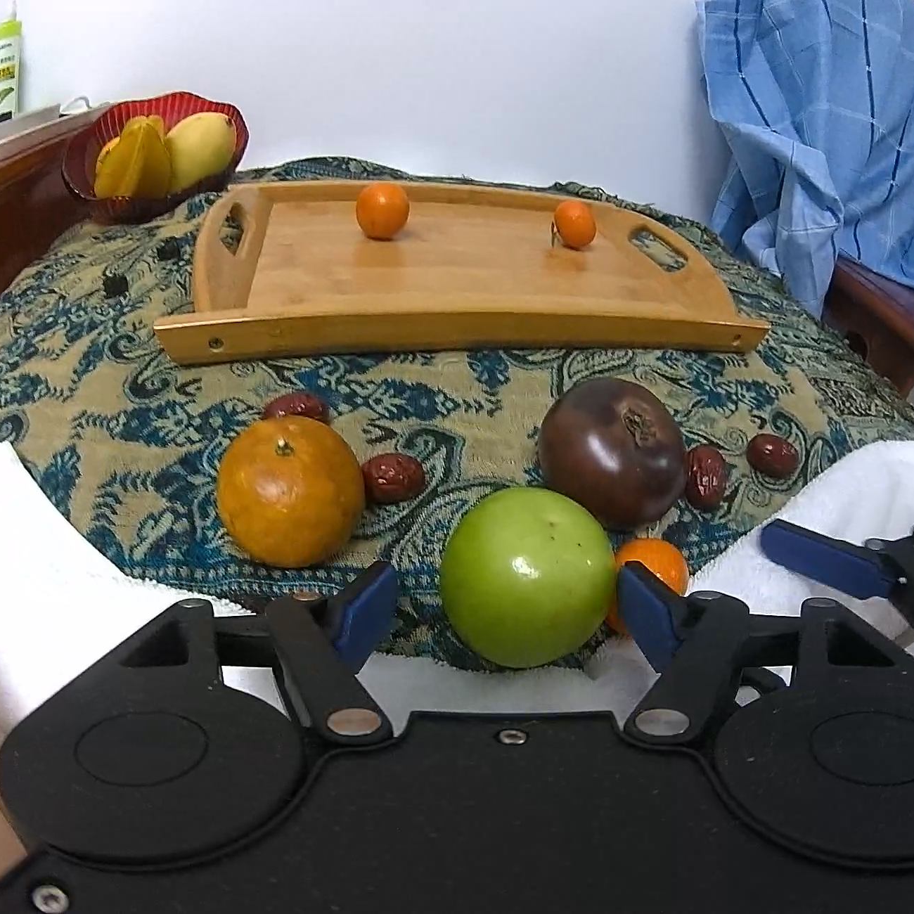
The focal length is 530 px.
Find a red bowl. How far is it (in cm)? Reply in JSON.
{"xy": [156, 152], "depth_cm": 35.1}
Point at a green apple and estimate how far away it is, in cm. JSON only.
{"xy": [526, 577], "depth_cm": 13.6}
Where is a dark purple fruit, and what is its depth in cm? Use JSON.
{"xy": [613, 451], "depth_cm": 20.1}
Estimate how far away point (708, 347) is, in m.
0.343
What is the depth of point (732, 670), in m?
0.074
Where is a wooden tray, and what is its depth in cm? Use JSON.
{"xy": [458, 282], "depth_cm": 32.8}
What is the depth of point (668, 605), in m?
0.108
